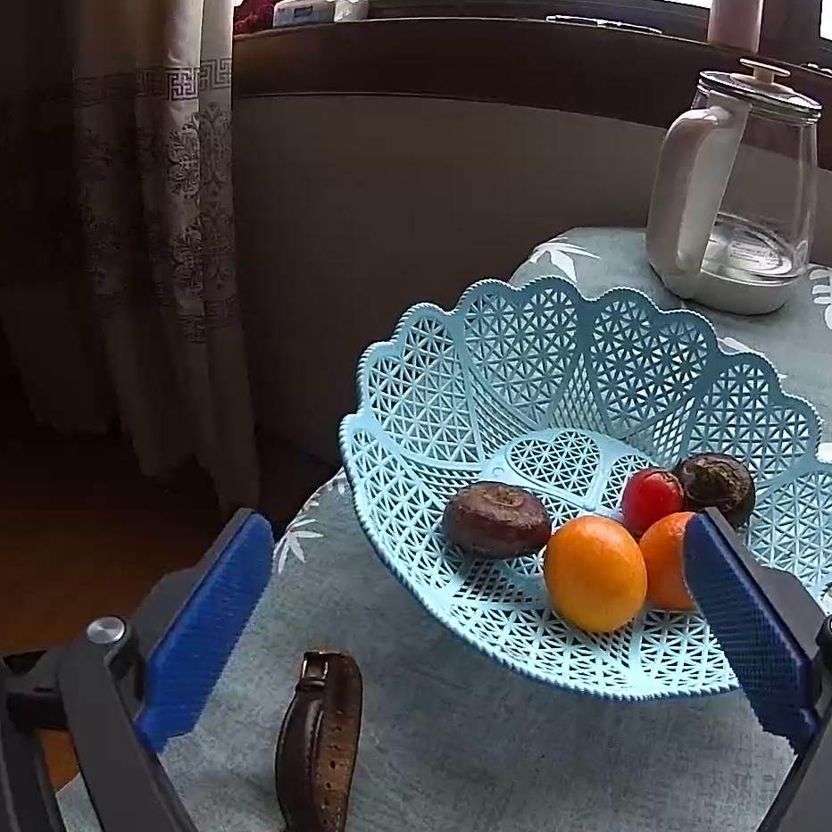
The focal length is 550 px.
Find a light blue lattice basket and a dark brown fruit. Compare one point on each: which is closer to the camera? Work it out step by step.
Light blue lattice basket: at (568, 353), depth ≈ 29.3 cm
Dark brown fruit: at (497, 517), depth ≈ 19.9 cm
Compare the depths: 19.9 < 29.3
Closer to the camera: dark brown fruit
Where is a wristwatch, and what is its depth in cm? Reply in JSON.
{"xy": [309, 763], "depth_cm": 12.7}
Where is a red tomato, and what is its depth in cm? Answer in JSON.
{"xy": [650, 495], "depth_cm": 21.9}
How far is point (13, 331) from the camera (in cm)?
105.1
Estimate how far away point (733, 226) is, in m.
0.432
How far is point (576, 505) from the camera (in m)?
0.241
